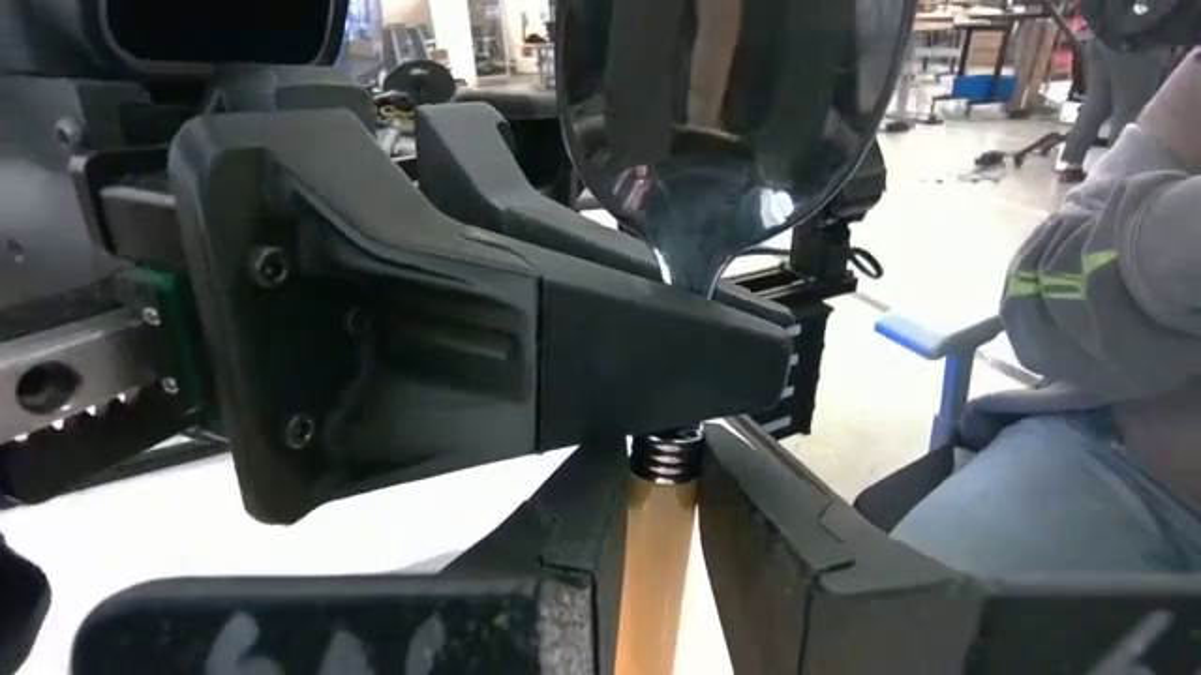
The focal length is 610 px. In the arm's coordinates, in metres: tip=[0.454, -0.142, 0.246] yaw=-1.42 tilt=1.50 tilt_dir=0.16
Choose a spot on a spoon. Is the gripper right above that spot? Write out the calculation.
Spoon: at (723, 113)
Going straight down, the gripper lands at: (662, 449)
Error right in the image ≈ 0.010 m
Error up in the image ≈ 0.005 m
Image right, in the arm's axes = (cos(yaw), sin(yaw)) = (cos(-1.42), sin(-1.42)) = (0.150, -0.989)
Image up, in the arm's axes = (-sin(yaw), cos(yaw)) = (0.989, 0.150)
Move = error right * image right + error up * image up = 0.010 * (0.150, -0.989) + 0.005 * (0.989, 0.150) = (0.006, -0.009) m
Target = tip + move = (0.454, -0.142) + (0.006, -0.009) = (0.460, -0.151) m
Distance to move = sqrt(0.006^2 + (-0.009)^2) = 0.011 m
Lined up (within 0.02 m)? 0.011 < 0.02, so yes
